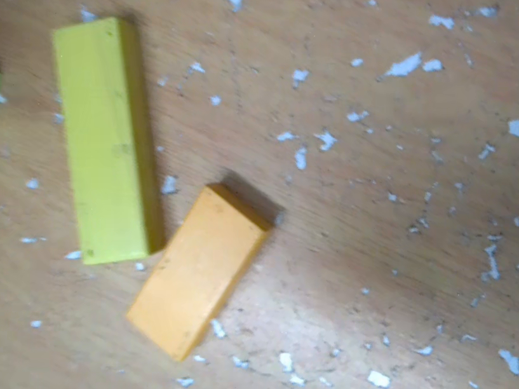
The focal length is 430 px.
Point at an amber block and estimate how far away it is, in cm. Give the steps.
Position in the image: (199, 271)
Endpoints: (168, 242), (234, 286)
Apparent span = √((234 - 168)² + (286 - 242)²) = 79 px
Real span ≈ 3.0 cm
Depth = focal length · real span / apparent span = 430 · 3.0 / 79 = 16.3 cm
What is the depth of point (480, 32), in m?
0.16
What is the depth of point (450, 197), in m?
0.16
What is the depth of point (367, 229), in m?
0.17
